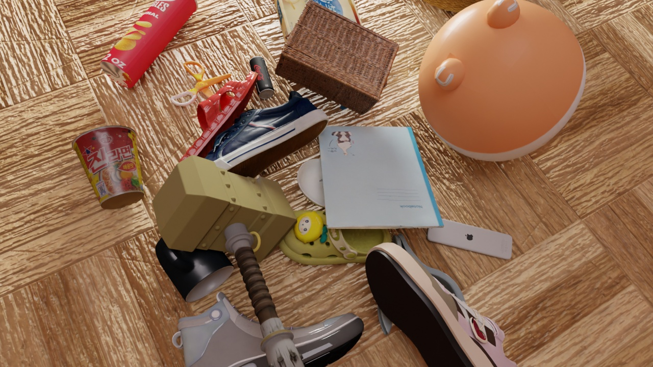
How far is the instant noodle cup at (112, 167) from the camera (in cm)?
76.0
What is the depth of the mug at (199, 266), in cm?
69.1
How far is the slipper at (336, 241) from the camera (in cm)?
74.9
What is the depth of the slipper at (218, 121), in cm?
80.6
